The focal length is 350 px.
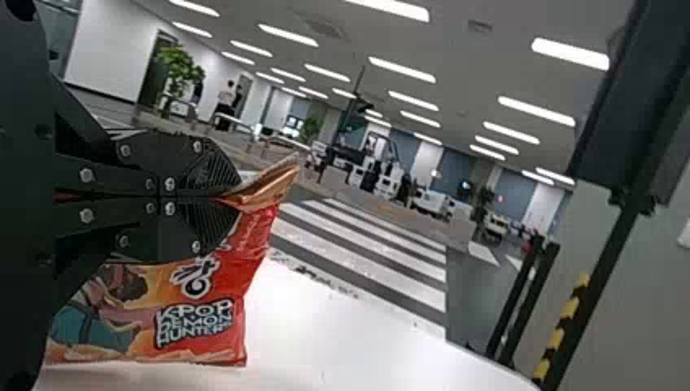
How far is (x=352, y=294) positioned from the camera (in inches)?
101.87

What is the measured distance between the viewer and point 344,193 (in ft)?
24.130

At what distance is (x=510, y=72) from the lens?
4.664 meters

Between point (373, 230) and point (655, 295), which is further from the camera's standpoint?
point (373, 230)

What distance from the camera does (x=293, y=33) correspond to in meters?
6.601

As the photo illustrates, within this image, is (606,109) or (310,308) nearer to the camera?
(310,308)

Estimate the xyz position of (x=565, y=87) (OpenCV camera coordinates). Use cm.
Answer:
(272.9, -135.7, 445.5)

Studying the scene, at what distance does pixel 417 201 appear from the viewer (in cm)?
914.6

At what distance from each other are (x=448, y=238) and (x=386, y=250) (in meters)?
2.634

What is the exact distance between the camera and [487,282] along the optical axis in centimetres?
458.4

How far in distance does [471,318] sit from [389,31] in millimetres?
3844

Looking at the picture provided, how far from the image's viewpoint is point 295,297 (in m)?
0.492

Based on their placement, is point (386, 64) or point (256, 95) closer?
point (386, 64)

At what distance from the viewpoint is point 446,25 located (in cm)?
405.6

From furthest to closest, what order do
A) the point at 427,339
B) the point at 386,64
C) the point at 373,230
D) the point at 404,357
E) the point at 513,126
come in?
1. the point at 513,126
2. the point at 386,64
3. the point at 373,230
4. the point at 427,339
5. the point at 404,357

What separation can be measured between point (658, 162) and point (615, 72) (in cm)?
36.9

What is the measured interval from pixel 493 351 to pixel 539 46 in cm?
305.0

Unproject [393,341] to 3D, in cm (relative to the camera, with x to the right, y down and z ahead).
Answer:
(5.7, 19.8, 47.3)

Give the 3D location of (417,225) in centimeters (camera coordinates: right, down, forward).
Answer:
(131.7, 62.5, 698.5)

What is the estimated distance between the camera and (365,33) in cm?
531.7

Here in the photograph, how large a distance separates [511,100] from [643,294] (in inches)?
183.27

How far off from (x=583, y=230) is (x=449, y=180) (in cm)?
804.2

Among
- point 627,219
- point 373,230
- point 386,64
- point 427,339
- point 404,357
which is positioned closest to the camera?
point 404,357
